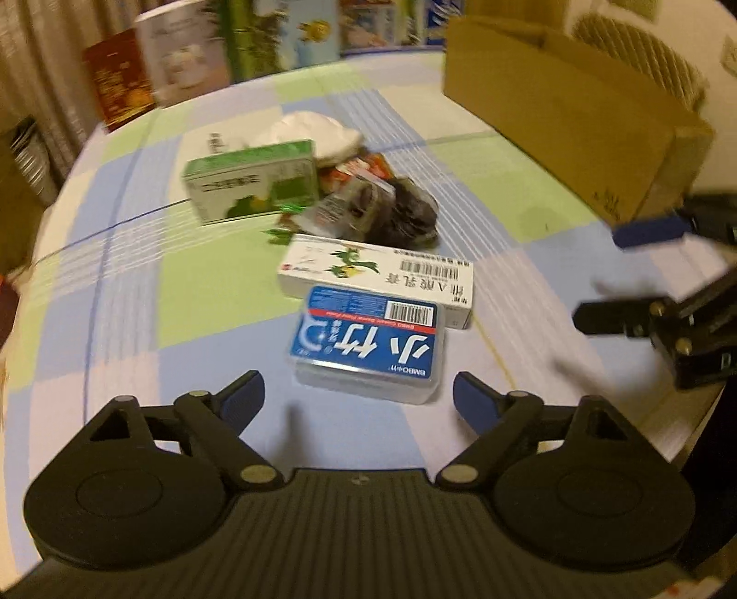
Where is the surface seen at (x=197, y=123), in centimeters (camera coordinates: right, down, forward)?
(-23.5, -24.3, 41.5)

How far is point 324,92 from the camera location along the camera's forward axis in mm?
448

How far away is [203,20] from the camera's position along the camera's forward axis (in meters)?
0.376

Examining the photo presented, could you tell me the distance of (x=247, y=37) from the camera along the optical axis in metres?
0.433

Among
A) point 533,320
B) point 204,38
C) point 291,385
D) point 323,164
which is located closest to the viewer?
point 291,385

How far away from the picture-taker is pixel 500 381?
7.73 inches

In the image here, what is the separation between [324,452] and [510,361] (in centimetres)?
12.7

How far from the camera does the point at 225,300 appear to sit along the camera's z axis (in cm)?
23.9

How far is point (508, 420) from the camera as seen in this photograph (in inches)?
3.15

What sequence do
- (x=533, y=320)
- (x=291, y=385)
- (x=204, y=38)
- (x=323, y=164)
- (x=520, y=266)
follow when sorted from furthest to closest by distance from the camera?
(x=204, y=38) > (x=323, y=164) > (x=520, y=266) > (x=533, y=320) > (x=291, y=385)

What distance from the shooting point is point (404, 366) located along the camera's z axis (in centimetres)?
17.2

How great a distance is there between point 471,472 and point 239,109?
1.688 feet

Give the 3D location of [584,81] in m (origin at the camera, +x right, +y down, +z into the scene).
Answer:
(0.206, -0.194, 0.223)

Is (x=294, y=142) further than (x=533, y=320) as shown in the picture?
Yes

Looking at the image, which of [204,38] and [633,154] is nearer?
[633,154]

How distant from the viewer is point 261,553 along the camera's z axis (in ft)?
0.130

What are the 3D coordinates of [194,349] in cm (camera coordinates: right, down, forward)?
(-11.4, 3.9, 21.5)

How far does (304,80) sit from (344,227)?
38.9cm

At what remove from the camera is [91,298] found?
24.3cm

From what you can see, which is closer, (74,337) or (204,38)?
(74,337)

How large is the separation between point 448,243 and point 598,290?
13.5 centimetres

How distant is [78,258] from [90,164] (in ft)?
0.756

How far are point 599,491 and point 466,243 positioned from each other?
237mm
